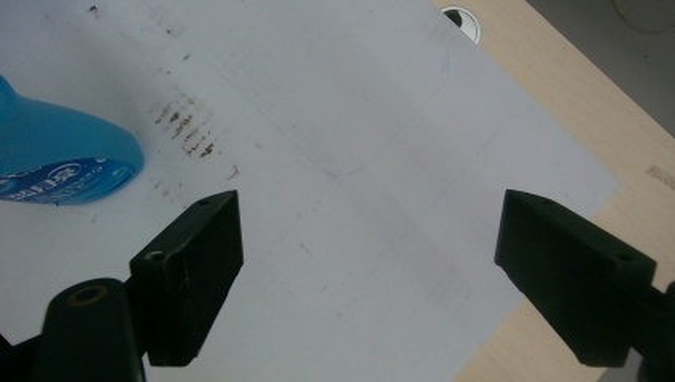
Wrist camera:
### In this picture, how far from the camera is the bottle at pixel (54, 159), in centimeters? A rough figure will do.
approximately 22 centimeters

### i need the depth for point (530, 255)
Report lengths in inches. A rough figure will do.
approximately 3 inches

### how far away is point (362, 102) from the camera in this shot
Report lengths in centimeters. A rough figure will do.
approximately 34 centimeters

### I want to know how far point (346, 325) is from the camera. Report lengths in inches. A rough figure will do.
approximately 12 inches

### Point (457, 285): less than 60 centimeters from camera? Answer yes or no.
yes

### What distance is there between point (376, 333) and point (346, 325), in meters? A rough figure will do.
approximately 0.03 meters

